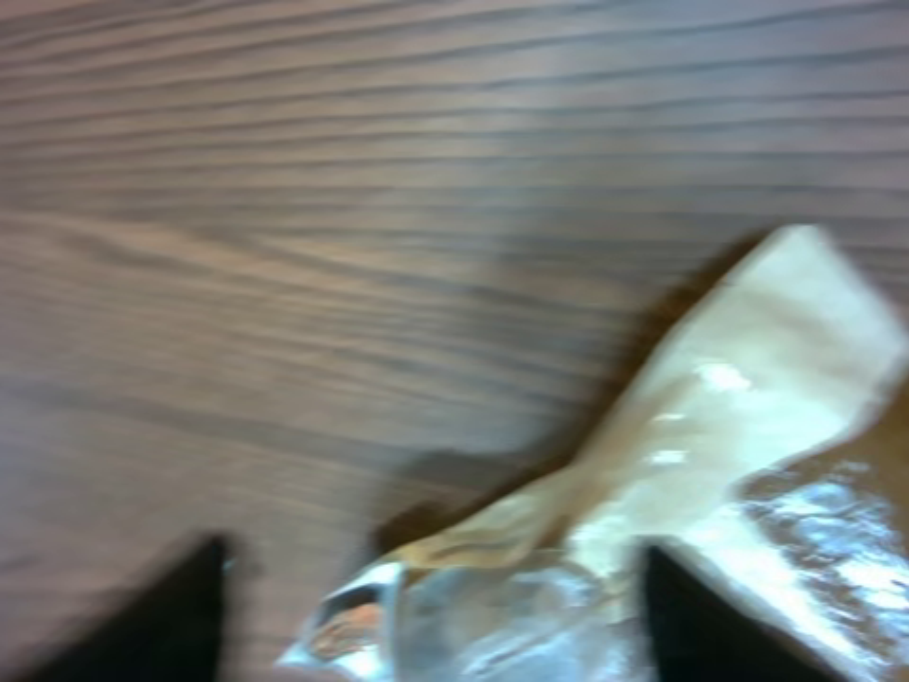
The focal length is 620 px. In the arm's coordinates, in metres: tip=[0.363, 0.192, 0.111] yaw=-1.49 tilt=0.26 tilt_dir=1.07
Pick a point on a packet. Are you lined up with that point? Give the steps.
Packet: pixel (784, 453)
Going straight down, the gripper lands at: (528, 346)
Gap right in the picture ~ 0.076 m
Gap up in the picture ~ -0.019 m
Picture right, in the arm's axes = (cos(yaw), sin(yaw)) = (cos(-1.49), sin(-1.49)) = (0.081, -0.997)
Picture up, in the arm's axes = (-sin(yaw), cos(yaw)) = (0.997, 0.081)
Move = gap right * picture right + gap up * picture up = 0.076 * (0.081, -0.997) + (-0.019) * (0.997, 0.081) = (-0.013, -0.077) m
Goal = tip + move = (0.363, 0.192) + (-0.013, -0.077) = (0.350, 0.115) m
Length of the move = sqrt((-0.013)**2 + (-0.077)**2) = 0.078 m
Lined up (within 0.02 m)? 0.078 >= 0.02, so no
